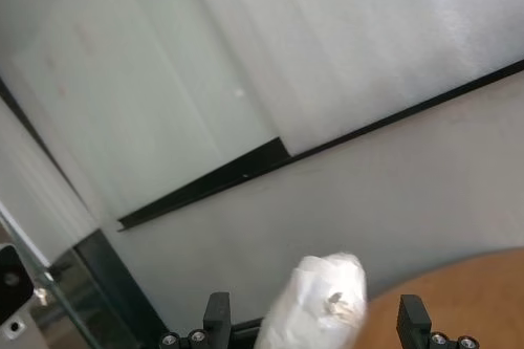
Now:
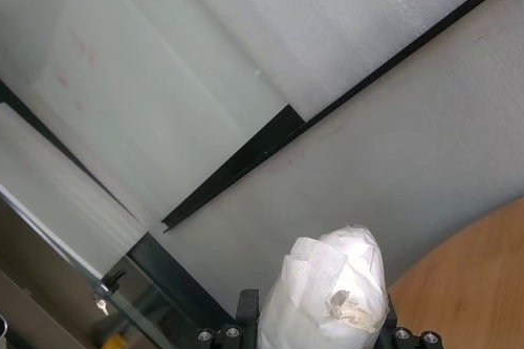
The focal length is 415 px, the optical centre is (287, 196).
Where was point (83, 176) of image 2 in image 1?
[44, 159]
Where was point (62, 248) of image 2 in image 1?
[13, 229]
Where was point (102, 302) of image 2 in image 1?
[41, 290]
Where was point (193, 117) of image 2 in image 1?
[180, 128]
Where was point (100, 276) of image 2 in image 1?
[47, 263]
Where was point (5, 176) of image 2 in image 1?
out of view
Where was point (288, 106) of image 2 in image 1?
[278, 139]
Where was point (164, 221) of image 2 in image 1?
[120, 220]
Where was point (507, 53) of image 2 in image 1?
[476, 138]
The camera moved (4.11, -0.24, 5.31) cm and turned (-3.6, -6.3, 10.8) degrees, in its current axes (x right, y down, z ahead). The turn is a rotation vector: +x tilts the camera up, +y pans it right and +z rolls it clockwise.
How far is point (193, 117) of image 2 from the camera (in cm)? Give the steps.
In image 1: (180, 128)
Lens distortion: small
Corrected for the turn = (180, 128) rotated by (3.6, 6.3, -10.8) degrees = (213, 120)
Disparity in x = 213 − 193 = 20 px
Pixels from centre = 213 − 287 = -74 px
Depth = (focal length × move right − pixels from centre × move ahead) / disparity = (415 × 4.11 − (-74) × 5.31) / 20 = (1705.65 − (-392.94)) / 20 = 2098.59 / 20 = 104.9 cm
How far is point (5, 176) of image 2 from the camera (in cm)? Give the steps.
In image 1: out of view, so can't triangulate
Depth ≈ 150.1 cm
